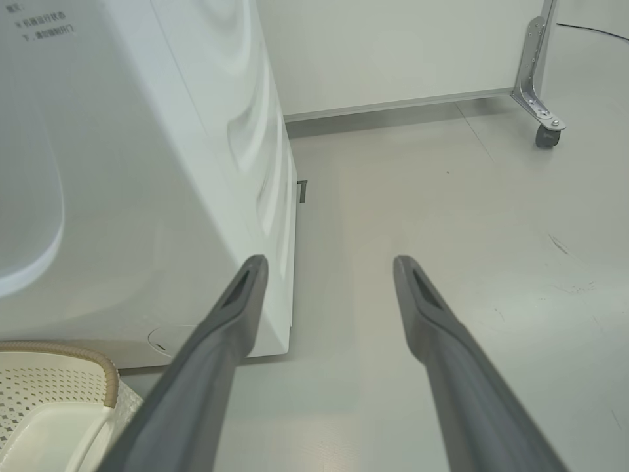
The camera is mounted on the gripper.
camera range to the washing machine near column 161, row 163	22 cm
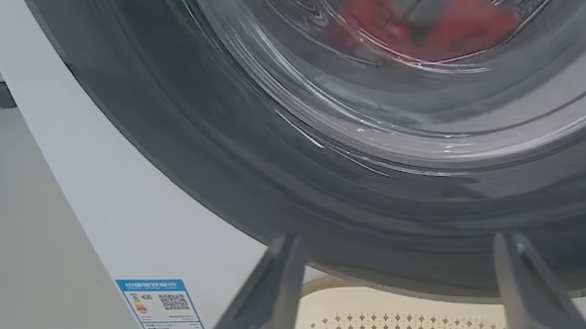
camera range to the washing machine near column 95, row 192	44 cm
